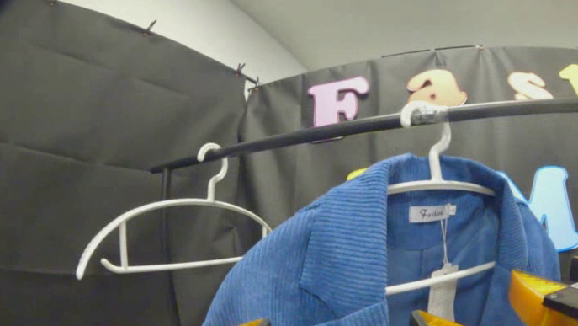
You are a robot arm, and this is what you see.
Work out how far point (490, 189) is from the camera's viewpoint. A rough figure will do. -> 9 in
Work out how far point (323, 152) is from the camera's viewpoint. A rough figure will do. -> 42 in
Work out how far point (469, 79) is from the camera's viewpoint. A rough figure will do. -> 33 in
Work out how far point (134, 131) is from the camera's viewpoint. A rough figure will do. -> 36 in
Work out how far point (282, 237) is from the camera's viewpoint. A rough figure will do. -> 7 in
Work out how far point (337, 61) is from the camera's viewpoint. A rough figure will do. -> 112 in
